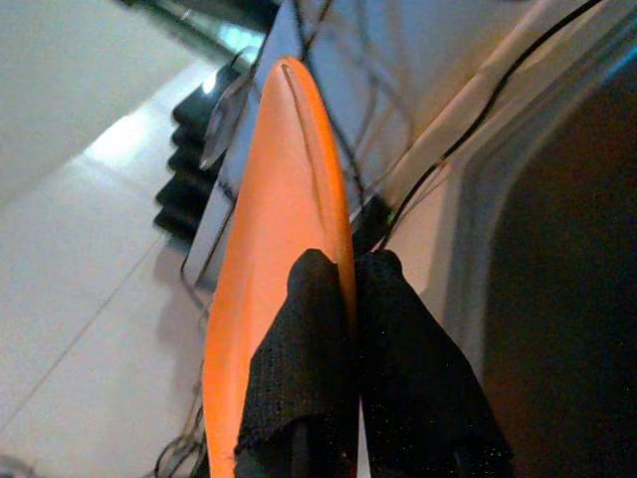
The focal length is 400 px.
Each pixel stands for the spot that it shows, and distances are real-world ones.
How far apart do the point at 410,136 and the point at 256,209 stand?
0.286 meters

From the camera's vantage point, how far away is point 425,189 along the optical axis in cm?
45.8

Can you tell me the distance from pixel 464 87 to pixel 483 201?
141 mm

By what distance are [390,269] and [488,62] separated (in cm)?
36.6

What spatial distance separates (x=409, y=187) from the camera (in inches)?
19.14

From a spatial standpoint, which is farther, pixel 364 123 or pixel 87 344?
pixel 87 344

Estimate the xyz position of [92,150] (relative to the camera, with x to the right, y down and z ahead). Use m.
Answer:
(-0.515, -0.196, 0.899)

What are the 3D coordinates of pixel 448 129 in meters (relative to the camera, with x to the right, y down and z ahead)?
(0.140, -0.115, 0.427)

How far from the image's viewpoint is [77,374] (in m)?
0.688

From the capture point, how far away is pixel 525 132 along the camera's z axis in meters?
0.319

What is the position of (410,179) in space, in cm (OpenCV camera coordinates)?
(11.2, -6.9, 48.2)

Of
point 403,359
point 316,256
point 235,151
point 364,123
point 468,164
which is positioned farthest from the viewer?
point 235,151

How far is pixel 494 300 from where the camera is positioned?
0.265 m

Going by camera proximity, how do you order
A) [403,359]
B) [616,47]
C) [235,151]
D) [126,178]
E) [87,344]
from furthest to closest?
[126,178], [87,344], [235,151], [616,47], [403,359]

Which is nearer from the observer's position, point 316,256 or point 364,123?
point 316,256

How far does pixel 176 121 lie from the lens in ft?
2.031

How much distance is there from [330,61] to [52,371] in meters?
0.677

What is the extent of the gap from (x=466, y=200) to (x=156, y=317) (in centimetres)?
65.8

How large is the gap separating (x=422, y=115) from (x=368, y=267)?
1.278 ft

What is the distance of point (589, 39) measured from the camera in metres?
0.296

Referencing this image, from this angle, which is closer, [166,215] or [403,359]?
[403,359]

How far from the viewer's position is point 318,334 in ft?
0.219

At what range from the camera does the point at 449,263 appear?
1.059 feet
